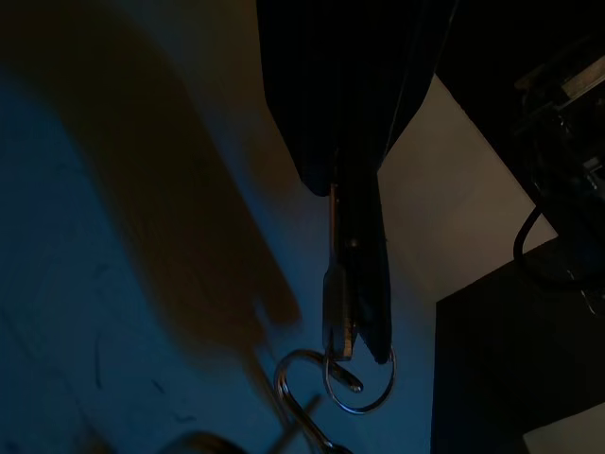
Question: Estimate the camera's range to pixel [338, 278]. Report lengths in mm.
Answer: 79

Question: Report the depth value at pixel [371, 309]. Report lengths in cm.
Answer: 7.7

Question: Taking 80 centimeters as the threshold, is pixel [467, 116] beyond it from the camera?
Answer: no

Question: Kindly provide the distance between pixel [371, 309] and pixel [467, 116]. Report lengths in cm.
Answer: 49.3

